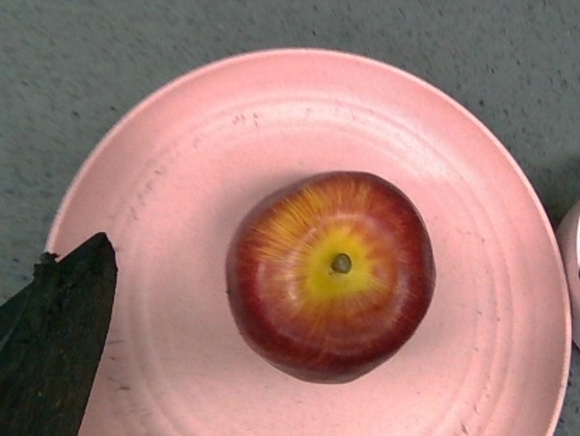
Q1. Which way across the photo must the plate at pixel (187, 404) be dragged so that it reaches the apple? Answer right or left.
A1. Right

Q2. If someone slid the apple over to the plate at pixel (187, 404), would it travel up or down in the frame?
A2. Down

